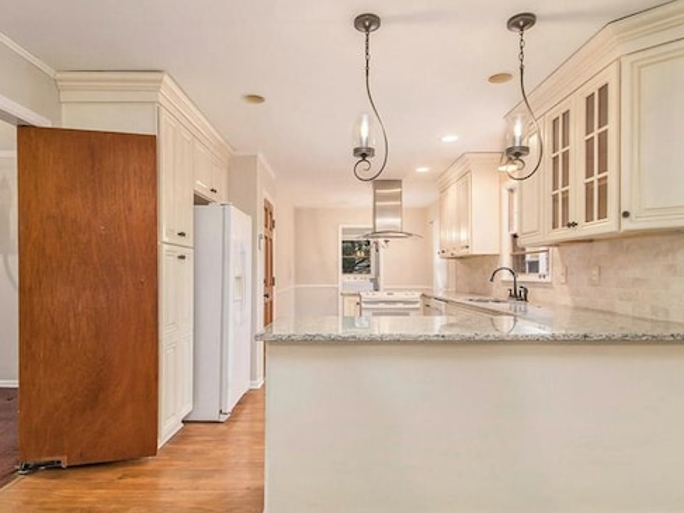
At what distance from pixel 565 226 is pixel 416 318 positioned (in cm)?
118

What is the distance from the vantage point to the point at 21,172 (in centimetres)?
241

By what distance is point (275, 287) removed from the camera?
6.22m

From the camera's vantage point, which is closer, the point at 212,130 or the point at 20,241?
the point at 20,241

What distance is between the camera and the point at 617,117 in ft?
7.10

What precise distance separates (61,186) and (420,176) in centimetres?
411

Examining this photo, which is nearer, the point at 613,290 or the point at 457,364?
the point at 457,364

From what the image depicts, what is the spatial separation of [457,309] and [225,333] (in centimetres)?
226

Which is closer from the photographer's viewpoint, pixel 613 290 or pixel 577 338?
pixel 577 338

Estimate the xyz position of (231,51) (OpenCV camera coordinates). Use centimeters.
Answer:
(-62, -114, 236)

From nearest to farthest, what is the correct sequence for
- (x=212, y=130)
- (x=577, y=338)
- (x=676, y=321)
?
(x=577, y=338), (x=676, y=321), (x=212, y=130)

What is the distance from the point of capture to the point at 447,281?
6.43 metres

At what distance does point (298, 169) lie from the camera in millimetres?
5052

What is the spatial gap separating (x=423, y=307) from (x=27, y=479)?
15.0ft

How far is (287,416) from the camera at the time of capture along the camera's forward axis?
181cm

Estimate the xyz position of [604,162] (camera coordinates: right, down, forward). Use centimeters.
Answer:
(141, -50, 229)

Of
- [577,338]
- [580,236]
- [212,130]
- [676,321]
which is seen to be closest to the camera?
[577,338]

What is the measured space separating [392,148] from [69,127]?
271cm

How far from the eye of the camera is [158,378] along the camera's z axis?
264 centimetres

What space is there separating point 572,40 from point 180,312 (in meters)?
2.99

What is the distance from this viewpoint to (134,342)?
8.35ft

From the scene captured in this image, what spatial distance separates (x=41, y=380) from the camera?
7.90ft

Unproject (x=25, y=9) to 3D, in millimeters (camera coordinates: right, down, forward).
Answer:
(-1507, -1175, 1999)
